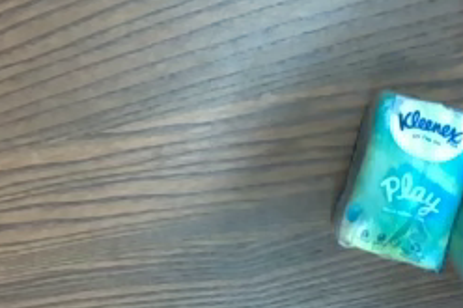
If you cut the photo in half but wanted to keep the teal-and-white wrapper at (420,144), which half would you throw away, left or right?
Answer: Left
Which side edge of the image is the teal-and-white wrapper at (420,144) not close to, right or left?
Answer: Left
